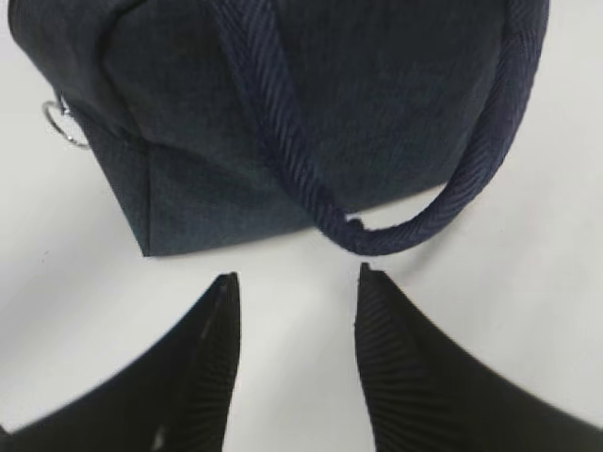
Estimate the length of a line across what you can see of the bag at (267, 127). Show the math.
Actual size ≈ 17.9 cm
Edges: (82, 127), (516, 127)
Apparent size = 516 - 82 = 434 px
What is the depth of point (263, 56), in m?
0.136
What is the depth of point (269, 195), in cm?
22.4
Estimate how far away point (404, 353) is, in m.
0.082
